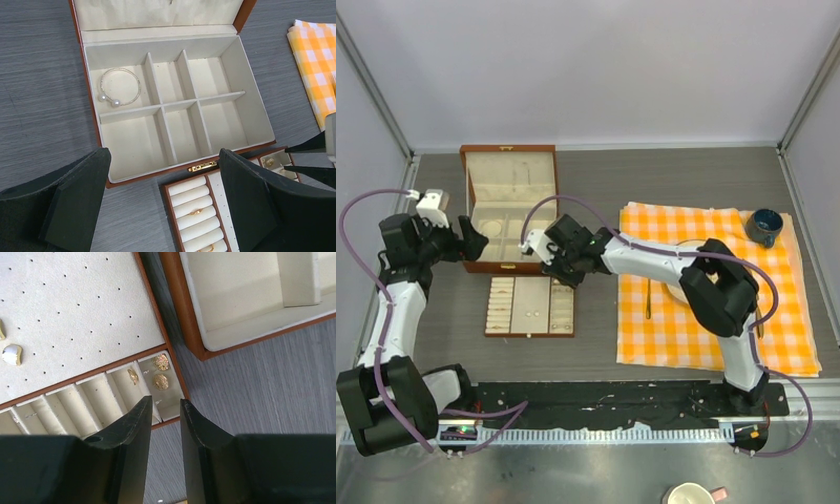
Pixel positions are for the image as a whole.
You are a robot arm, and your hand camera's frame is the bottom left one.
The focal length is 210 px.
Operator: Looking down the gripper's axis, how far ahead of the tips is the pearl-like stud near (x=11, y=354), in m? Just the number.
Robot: 0.017
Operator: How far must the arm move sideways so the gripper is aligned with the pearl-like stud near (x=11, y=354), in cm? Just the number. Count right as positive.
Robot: -10.2
